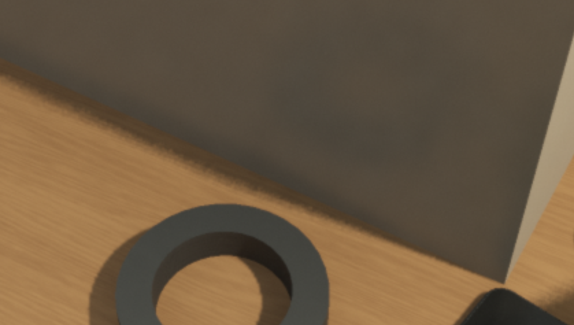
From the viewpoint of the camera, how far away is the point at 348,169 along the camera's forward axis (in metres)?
0.608

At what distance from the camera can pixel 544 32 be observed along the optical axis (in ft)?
1.536

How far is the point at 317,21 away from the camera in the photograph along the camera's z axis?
535 mm

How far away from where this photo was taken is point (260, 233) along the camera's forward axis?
0.600m

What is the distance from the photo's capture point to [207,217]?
1.993 ft

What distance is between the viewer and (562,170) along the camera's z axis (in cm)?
64.5

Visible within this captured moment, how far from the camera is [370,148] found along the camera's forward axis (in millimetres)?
585
